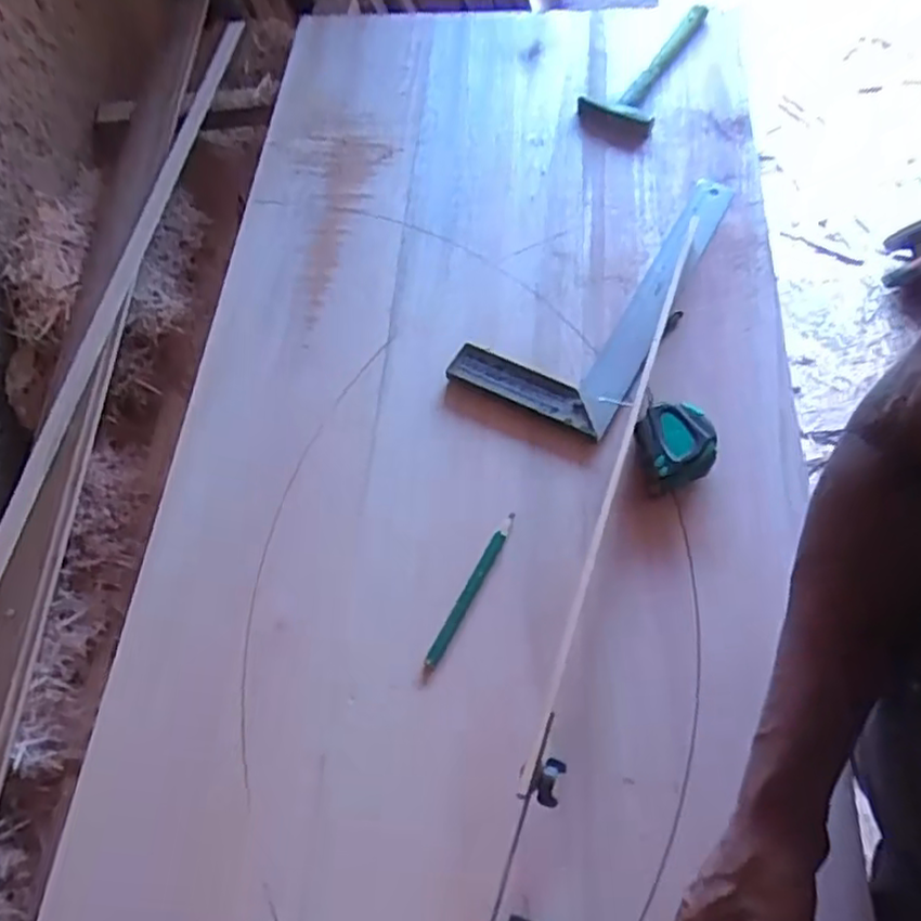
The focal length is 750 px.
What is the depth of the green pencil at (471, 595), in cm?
61.1
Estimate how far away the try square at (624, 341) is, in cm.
76.0
